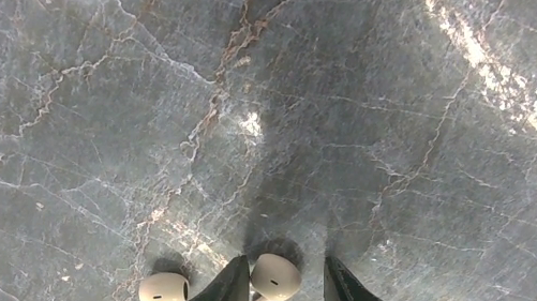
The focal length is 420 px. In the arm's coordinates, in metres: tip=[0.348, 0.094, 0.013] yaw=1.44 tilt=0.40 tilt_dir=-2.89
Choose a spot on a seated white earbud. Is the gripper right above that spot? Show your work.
Seated white earbud: at (276, 277)
Going straight down, the gripper lands at: (286, 266)
Error right in the image ≈ -0.004 m
Error up in the image ≈ -0.003 m
Image right, in the arm's axes = (cos(yaw), sin(yaw)) = (cos(1.44), sin(1.44)) = (0.130, 0.991)
Image up, in the arm's axes = (-sin(yaw), cos(yaw)) = (-0.991, 0.130)
Move = error right * image right + error up * image up = -0.004 * (0.130, 0.991) + (-0.003) * (-0.991, 0.130) = (0.002, -0.004) m
Goal = tip + move = (0.348, 0.094) + (0.002, -0.004) = (0.350, 0.090) m
Length of the move = sqrt(0.002^2 + (-0.004)^2) = 0.004 m
Lined up (within 0.02 m)? 0.004 < 0.02, so yes
